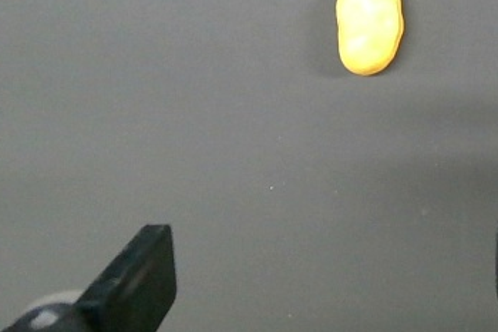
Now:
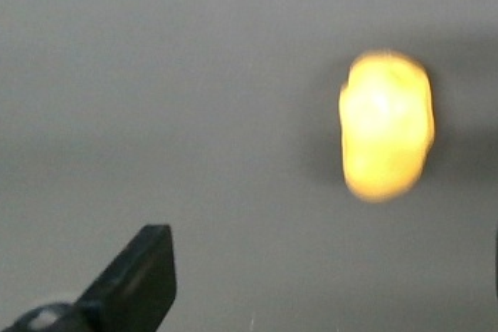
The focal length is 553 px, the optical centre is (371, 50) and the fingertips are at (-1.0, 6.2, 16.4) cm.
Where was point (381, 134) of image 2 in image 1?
[367, 25]
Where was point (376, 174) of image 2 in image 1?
[364, 53]
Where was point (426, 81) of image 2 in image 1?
out of view
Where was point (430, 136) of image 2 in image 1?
[401, 28]
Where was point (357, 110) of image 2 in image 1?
[349, 9]
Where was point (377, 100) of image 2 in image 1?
[364, 2]
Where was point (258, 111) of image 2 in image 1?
[277, 20]
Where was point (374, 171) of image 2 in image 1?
[363, 51]
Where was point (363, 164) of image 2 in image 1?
[354, 47]
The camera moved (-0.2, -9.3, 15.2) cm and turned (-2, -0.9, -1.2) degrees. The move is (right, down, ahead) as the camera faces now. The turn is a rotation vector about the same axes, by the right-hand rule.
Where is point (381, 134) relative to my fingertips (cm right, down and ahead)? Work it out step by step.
Same point in image 1: (367, 25)
Lens distortion: small
Without the rotation = (367, 25) rotated by (2, 0.9, 1.2) degrees = (376, 6)
Disparity in y = 6 - 134 = -128 px
Pixels from centre = 6 - 50 = -44 px
Depth = (focal length * move down - pixels from centre * move ahead) / disparity = (553 * (-9.3) - (-44) * 15.2) / (-128) = (-5142.9 - (-668.8)) / (-128) = -4474.1 / (-128) = 35.0 cm
Right of the camera = (x - centre x) * depth / focal length = (381 - 371) * 35.0 / 553 = 0.6 cm
Down from the camera = (y - centre y) * depth / focal length = (134 - 50) * 35.0 / 553 = 5.3 cm
From the fingertips = (right, down, depth) - fingertips = (0.6, 5.3, 35.0) - (-1.0, 6.2, 16.4) = (1.6, -0.9, 18.6) cm
If I closed now, would that point be between the fingertips? no
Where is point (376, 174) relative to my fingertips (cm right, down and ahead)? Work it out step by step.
Same point in image 1: (364, 53)
Lens distortion: small
Without the rotation = (364, 53) rotated by (2, 0.9, 1.2) degrees = (373, 34)
Disparity in y = 34 - 174 = -140 px
Pixels from centre = 34 - 50 = -16 px
Depth = (focal length * move down - pixels from centre * move ahead) / disparity = (553 * (-9.3) - (-16) * 15.2) / (-140) = (-5142.9 - (-243.2)) / (-140) = -4899.7 / (-140) = 35.0 cm
Right of the camera = (x - centre x) * depth / focal length = (376 - 371) * 35.0 / 553 = 0.3 cm
Down from the camera = (y - centre y) * depth / focal length = (174 - 50) * 35.0 / 553 = 7.8 cm
From the fingertips = (right, down, depth) - fingertips = (0.3, 7.8, 35.0) - (-1.0, 6.2, 16.4) = (1.3, 1.6, 18.6) cm
If I closed now, would that point be between the fingertips? no
